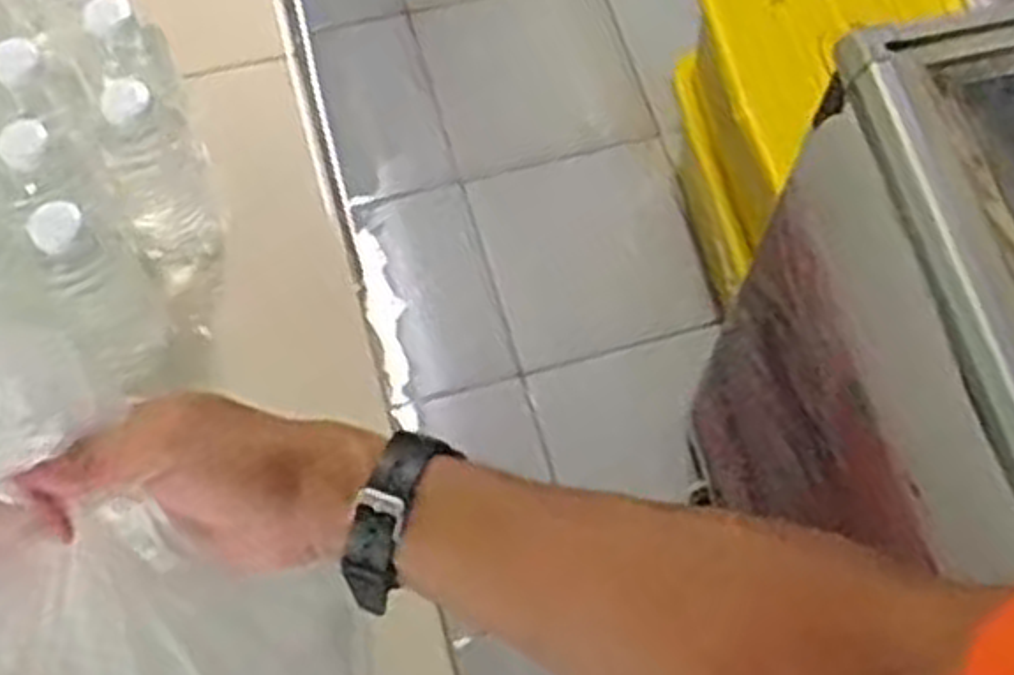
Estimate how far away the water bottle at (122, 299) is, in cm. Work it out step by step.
Edge pixels: (45, 204), (165, 384)
Real size ≈ 13.0 cm
Size in the image = √((165 - 45)² + (384 - 204)²) = 216 px
Focal length ≈ 1250 px
Distance from the camera = focal length · real size / size in the image = 1250 · 13.0 / 216 = 75.2 cm
